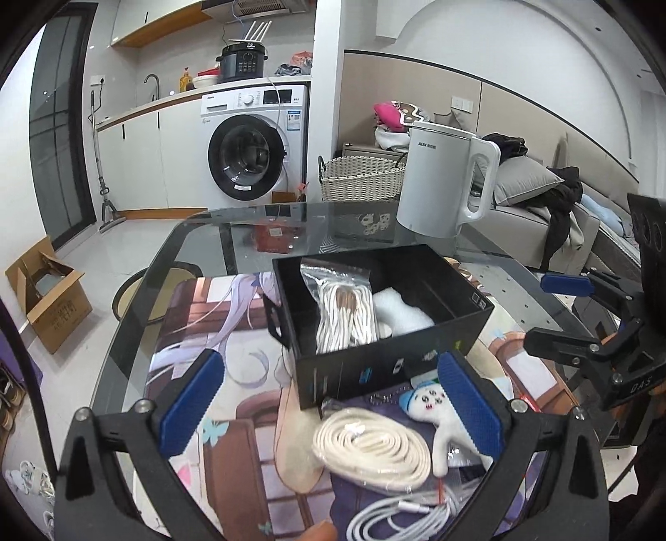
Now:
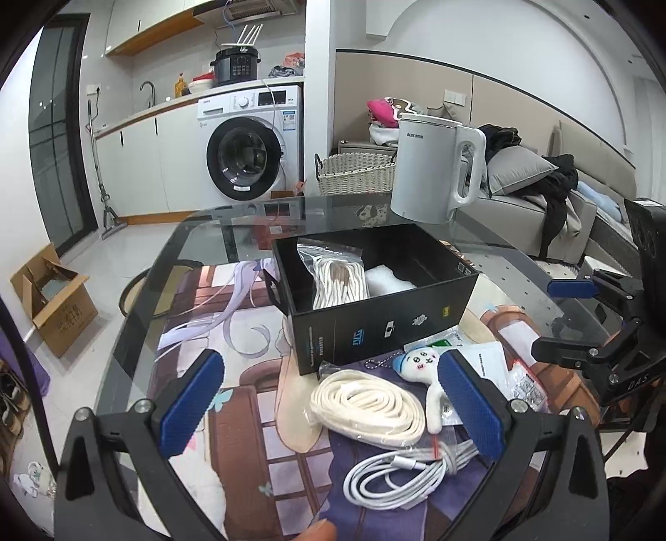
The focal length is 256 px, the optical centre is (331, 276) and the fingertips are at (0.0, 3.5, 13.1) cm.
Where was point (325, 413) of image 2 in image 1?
[329, 458]
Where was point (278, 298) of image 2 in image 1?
[279, 328]
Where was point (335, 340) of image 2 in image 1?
[341, 378]
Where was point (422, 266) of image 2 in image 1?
[432, 291]
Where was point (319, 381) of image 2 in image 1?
[322, 420]
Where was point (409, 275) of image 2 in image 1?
[418, 299]
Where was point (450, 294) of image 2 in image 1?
[463, 328]
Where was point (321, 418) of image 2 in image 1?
[324, 462]
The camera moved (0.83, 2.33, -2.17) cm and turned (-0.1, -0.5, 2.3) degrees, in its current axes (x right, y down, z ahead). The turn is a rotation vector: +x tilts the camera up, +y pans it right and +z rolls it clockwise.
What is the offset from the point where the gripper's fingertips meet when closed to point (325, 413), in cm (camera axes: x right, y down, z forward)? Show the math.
Match in image 1: (329, 458)
Lens distortion: too large to triangulate
Estimated depth ≈ 15.7 cm
Right of the camera ≈ -0.4 cm
Down from the camera ≈ 9.3 cm
From the fingertips = (right, down, depth) − fingertips = (-0.4, 9.3, 15.7) − (0.0, 3.5, 13.1) = (-0.4, 5.8, 2.6) cm
Is that point where the fingertips would close? no
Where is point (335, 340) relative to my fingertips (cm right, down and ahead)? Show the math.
Match in image 1: (341, 378)
Lens distortion: too large to triangulate
Estimated depth ≈ 19.6 cm
Right of the camera = (x − centre x) × depth / focal length = (335 − 331) × 19.6 / 256 = 0.3 cm
Down from the camera = (y − centre y) × depth / focal length = (340 − 276) × 19.6 / 256 = 4.9 cm
From the fingertips = (right, down, depth) − fingertips = (0.3, 4.9, 19.6) − (0.0, 3.5, 13.1) = (0.3, 1.4, 6.5) cm
Is that point where the fingertips would close? no
